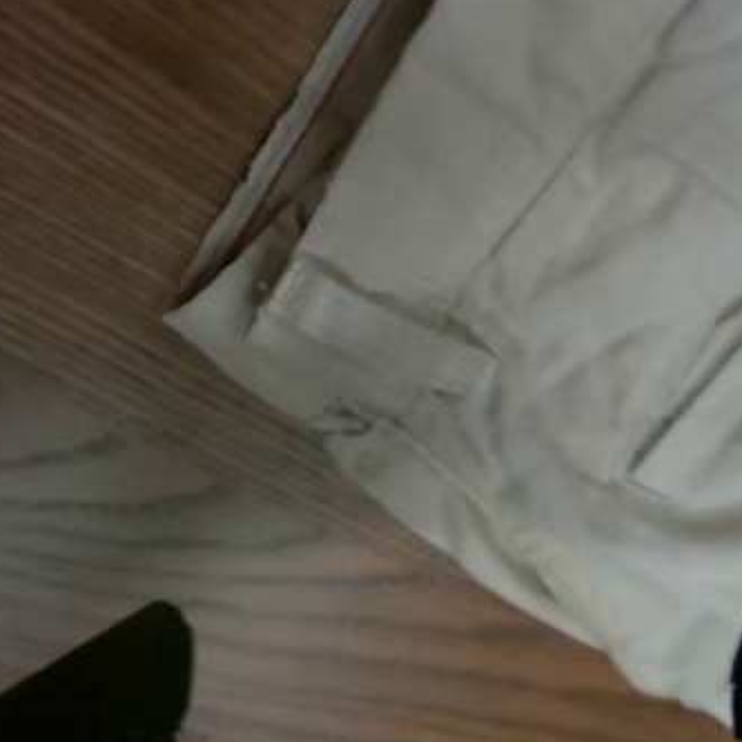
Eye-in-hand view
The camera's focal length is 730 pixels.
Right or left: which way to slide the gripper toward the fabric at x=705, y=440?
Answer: right
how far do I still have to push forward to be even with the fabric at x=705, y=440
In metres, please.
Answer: 0.084 m
